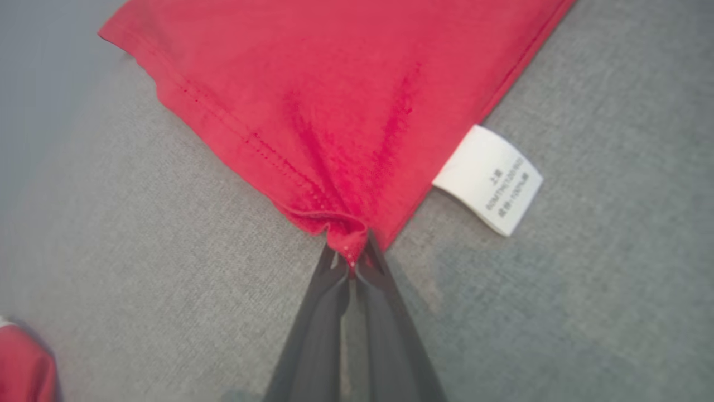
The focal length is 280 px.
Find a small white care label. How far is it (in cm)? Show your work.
Position in the image: (489, 176)
Opposite edges: (455, 151), (528, 206)
Span in the image = √((528 − 455)² + (206 − 151)²) = 91 px
Real span ≈ 3.0 cm
Distance from the camera = focal length × real span ÷ span in the image = 280 × 3.0 ÷ 91 = 9.2 cm
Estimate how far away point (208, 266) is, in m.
0.121
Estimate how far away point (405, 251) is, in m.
0.100
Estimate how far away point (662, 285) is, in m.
0.079
